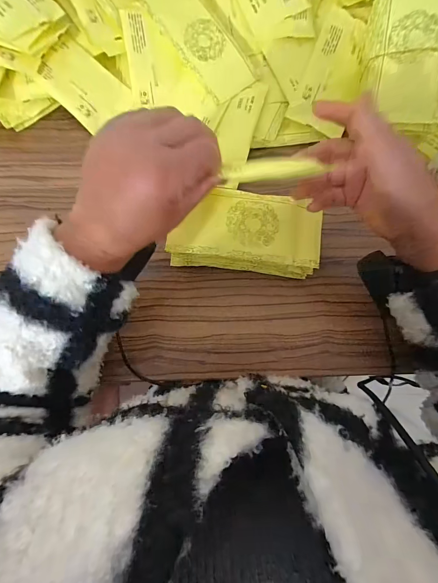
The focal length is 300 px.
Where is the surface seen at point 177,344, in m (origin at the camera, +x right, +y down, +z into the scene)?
(-0.051, 0.065, 0.367)

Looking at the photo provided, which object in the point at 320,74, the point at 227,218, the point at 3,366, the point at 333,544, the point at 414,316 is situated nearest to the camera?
the point at 333,544

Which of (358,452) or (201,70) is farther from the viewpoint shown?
(201,70)

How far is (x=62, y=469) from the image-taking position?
15.7 cm

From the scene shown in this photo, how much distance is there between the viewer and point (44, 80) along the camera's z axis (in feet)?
1.356

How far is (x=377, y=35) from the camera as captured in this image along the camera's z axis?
36.1cm

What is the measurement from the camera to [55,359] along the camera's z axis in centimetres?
24.8

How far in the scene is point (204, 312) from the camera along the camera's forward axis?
37.6cm

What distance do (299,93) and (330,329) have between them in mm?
325

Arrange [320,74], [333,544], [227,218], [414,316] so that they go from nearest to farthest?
[333,544], [414,316], [227,218], [320,74]

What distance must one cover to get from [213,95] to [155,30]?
0.118 metres

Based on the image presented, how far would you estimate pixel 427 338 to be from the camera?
28.8 cm

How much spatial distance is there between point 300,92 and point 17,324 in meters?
0.443

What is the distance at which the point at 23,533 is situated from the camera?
0.135 metres

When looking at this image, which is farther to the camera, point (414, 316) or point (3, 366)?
point (414, 316)

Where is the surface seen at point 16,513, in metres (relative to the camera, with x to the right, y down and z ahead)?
(-0.096, 0.106, 0.142)

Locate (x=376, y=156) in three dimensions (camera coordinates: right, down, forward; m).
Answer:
(0.127, -0.109, 0.241)

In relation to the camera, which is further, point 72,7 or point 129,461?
point 72,7

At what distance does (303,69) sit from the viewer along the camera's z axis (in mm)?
416

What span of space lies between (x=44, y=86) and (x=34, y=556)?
1.711ft

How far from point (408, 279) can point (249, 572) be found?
26.5 centimetres

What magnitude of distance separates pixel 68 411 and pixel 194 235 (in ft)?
0.715

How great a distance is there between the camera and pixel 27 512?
0.142 metres
